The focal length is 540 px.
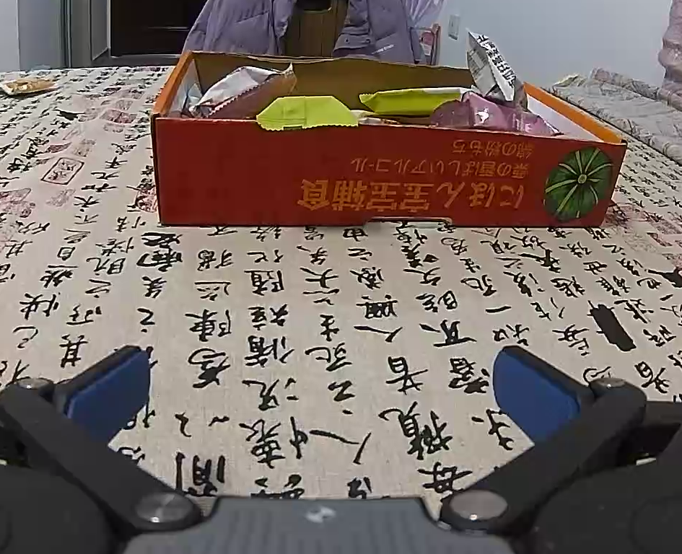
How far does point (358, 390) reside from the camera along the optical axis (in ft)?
0.734

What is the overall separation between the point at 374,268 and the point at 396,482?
14.6cm

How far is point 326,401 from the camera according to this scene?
21.7 cm

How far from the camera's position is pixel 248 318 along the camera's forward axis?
0.256 meters

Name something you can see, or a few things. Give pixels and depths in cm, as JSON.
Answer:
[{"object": "calligraphy-print tablecloth", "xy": [298, 314], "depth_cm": 26.3}]

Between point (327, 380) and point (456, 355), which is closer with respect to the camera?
point (327, 380)

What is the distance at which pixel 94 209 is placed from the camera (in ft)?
1.085

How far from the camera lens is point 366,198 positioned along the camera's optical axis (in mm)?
335

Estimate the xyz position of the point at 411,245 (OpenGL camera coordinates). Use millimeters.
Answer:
(44, 19, -335)

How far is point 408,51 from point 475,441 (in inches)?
49.96

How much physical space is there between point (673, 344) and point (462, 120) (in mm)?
210

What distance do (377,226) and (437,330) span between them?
0.356ft

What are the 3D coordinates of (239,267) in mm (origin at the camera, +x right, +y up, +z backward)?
(-56, 5, -293)

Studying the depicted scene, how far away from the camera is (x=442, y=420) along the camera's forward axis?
0.212 m

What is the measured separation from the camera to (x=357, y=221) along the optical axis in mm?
344

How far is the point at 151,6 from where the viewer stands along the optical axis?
4072mm

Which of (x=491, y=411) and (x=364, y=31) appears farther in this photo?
(x=364, y=31)

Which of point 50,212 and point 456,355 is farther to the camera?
point 50,212
